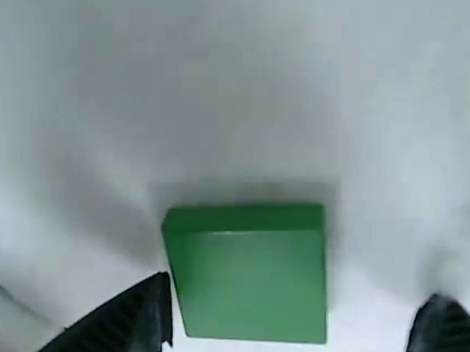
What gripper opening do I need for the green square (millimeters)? 35 millimetres
